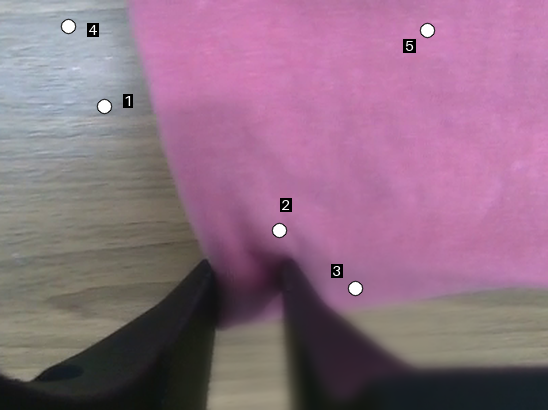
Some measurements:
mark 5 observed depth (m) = 0.12
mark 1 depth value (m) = 0.12
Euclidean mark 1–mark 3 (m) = 0.08
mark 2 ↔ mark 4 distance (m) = 0.07
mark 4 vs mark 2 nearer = mark 4
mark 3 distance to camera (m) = 0.15
